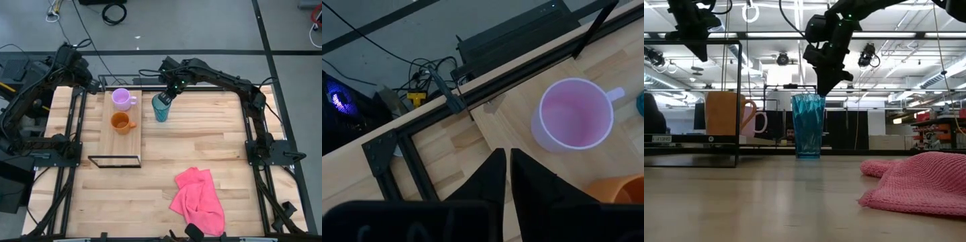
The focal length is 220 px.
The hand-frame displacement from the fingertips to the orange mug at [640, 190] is 18.4 centimeters right, 12.2 centimeters down and 13.6 centimeters forward.
